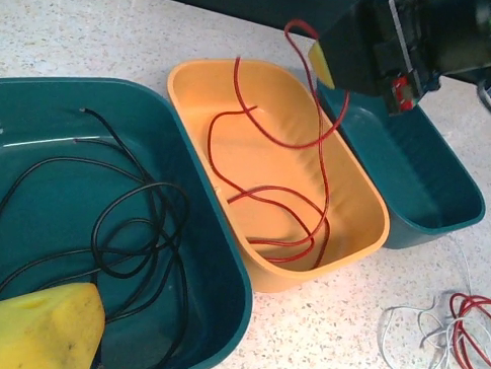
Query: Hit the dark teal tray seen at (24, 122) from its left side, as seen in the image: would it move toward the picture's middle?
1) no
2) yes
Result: 2) yes
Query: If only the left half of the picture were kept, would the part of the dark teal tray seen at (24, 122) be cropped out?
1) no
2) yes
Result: 1) no
